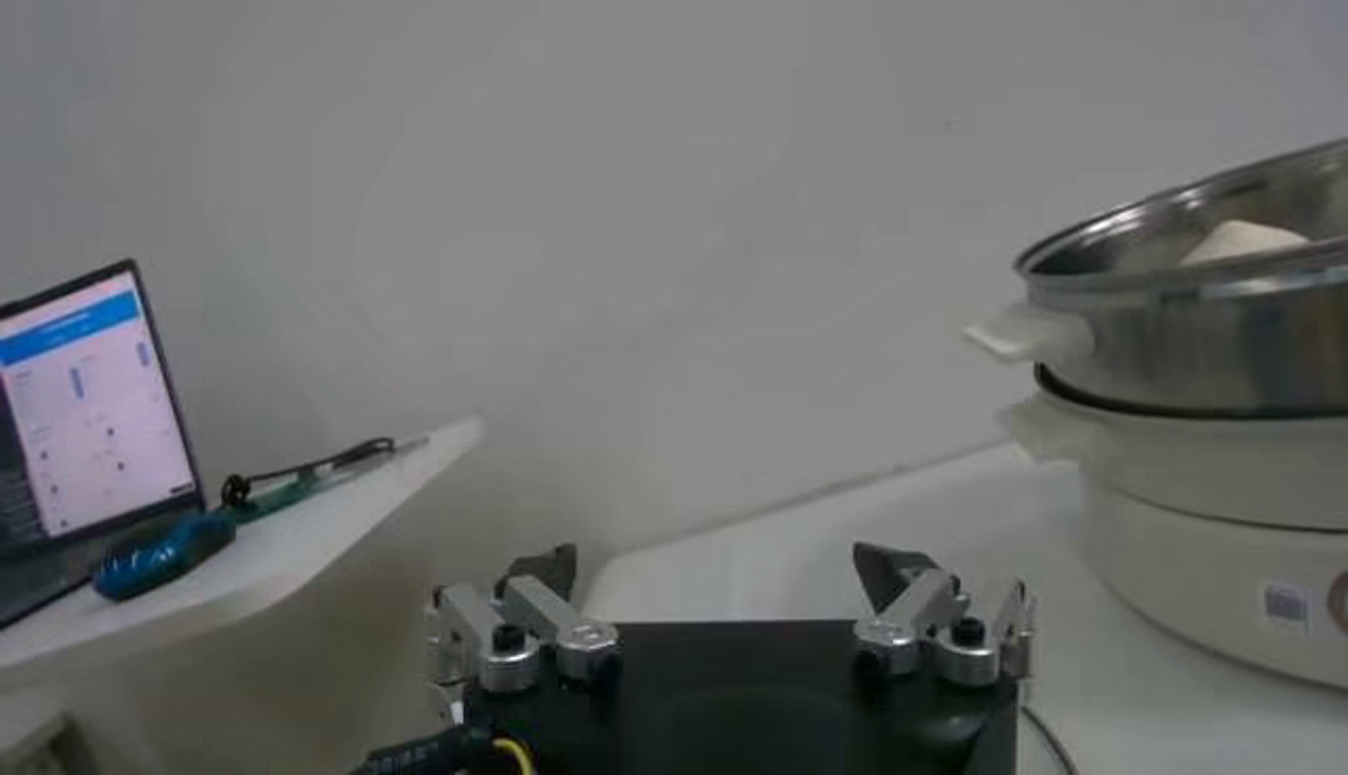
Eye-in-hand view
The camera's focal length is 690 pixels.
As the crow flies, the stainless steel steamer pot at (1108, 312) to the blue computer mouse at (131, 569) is 22.7 in.
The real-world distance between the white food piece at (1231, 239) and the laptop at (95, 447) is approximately 37.5 in.
